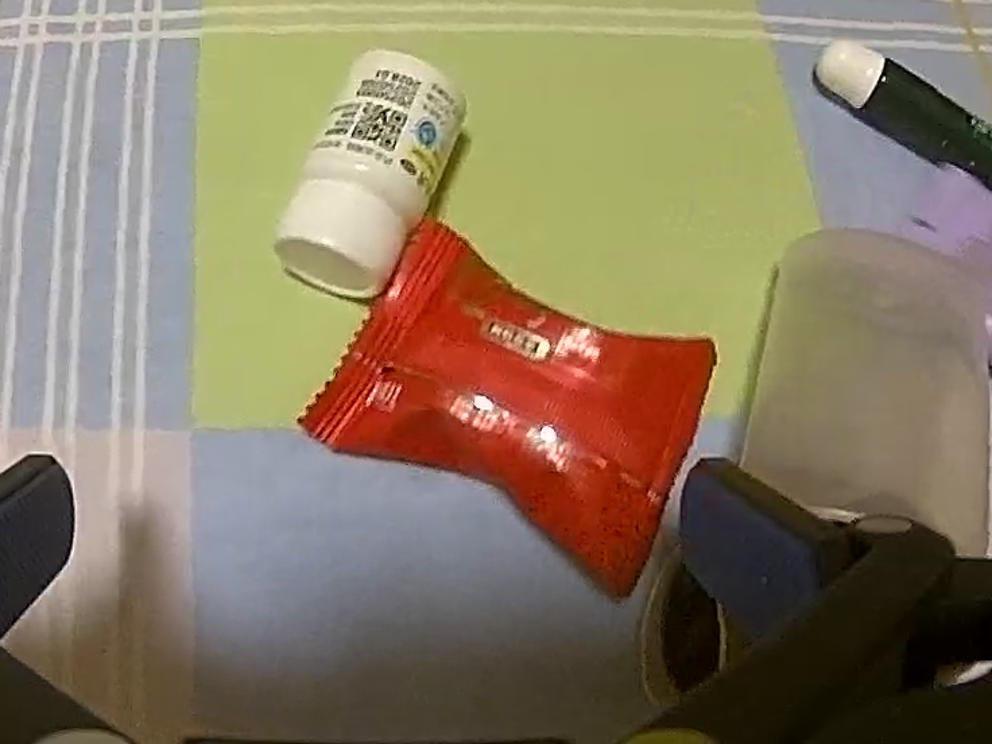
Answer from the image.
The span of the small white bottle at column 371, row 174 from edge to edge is 26 mm.
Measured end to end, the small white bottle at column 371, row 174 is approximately 51 mm.
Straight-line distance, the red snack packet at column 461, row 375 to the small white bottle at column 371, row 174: 43 mm.
